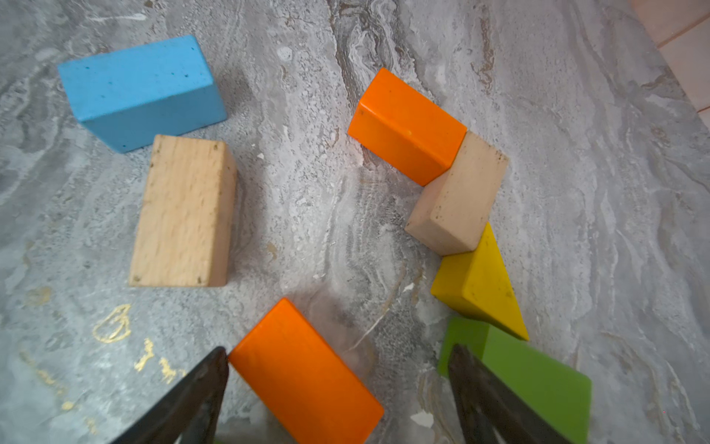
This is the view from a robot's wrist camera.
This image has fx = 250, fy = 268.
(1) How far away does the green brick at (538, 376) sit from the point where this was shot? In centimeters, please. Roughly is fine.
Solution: 12
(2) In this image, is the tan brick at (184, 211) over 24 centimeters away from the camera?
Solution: Nope
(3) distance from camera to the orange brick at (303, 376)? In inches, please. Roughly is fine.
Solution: 4
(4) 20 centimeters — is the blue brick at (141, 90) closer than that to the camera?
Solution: Yep
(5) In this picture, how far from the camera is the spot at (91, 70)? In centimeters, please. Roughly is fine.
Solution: 11
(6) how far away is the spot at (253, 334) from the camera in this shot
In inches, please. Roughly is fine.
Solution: 4
